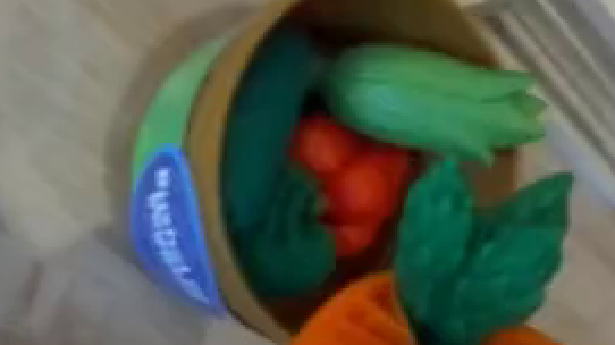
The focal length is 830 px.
For the vegetable near column 425, row 101, the width is 3 cm.
The estimated depth of the vegetable near column 425, row 101 from the camera is 30 cm.
Looking through the camera, the bucket near column 366, row 5 is about 30 cm away.
The actual length of the vegetable near column 425, row 101 is close to 8 cm.
